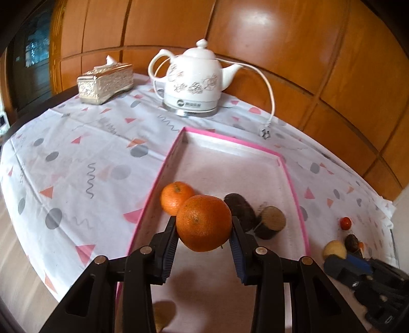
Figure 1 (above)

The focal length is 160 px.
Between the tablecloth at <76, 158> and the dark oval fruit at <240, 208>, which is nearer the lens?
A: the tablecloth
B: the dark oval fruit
B

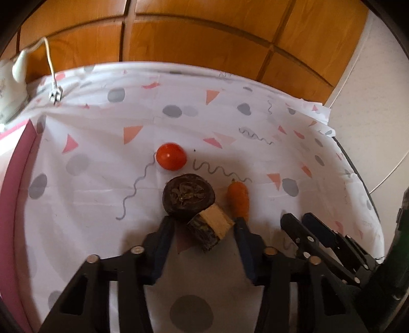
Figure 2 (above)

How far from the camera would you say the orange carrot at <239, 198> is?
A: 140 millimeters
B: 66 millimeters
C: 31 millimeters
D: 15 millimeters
A

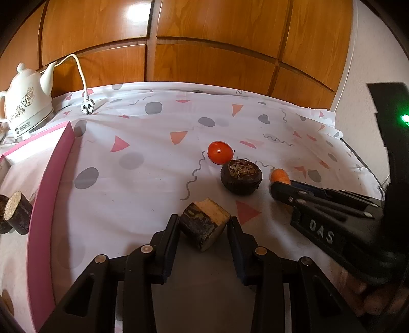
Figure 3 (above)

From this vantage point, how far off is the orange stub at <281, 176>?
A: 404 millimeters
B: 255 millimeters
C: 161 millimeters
C

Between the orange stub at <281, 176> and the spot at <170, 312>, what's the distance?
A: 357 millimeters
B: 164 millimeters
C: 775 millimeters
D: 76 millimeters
B

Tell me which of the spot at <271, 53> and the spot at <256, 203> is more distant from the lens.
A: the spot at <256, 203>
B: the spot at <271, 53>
B

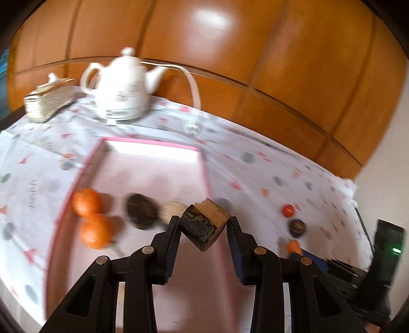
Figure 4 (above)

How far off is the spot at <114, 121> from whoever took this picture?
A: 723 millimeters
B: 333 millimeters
B

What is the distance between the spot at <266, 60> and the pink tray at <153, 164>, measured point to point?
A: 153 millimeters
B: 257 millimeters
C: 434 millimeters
C

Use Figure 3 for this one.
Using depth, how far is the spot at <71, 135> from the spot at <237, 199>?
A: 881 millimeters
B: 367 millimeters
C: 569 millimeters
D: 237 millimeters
D

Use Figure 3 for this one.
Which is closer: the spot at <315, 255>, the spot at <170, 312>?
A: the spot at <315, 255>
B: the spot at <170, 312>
B

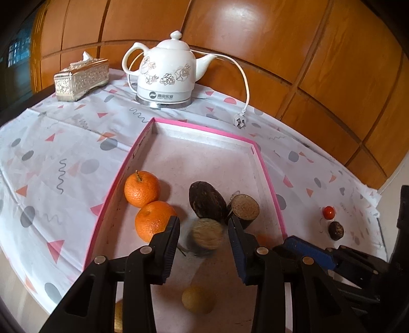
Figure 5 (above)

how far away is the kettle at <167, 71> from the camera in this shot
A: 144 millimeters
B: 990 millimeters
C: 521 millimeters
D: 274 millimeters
D

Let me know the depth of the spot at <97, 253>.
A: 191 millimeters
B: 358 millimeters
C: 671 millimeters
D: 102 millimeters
D

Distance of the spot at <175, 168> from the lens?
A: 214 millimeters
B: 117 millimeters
A

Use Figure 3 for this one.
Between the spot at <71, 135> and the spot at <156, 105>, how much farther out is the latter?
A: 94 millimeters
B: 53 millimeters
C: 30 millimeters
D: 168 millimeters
A

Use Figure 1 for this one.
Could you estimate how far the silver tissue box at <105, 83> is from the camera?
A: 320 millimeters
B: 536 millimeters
A

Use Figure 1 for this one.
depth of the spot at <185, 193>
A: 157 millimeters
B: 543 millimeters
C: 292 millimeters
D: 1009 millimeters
A

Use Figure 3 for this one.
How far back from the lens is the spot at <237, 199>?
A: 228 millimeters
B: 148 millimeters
B

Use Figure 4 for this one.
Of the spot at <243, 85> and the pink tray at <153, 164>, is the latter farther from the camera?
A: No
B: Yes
A

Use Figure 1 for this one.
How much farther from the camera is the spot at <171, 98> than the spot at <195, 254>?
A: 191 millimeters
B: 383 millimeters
A

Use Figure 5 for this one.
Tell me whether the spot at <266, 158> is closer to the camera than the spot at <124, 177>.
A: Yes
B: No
B

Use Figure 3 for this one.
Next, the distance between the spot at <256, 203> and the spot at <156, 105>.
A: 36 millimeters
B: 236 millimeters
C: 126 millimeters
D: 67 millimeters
B

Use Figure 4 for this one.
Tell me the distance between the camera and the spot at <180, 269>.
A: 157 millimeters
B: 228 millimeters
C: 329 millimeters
A

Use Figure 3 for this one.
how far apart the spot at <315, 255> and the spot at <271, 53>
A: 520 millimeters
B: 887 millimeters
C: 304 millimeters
A

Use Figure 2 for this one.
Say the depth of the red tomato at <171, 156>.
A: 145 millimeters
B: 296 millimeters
A

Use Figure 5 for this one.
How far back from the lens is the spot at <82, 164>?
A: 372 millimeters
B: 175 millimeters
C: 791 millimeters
B

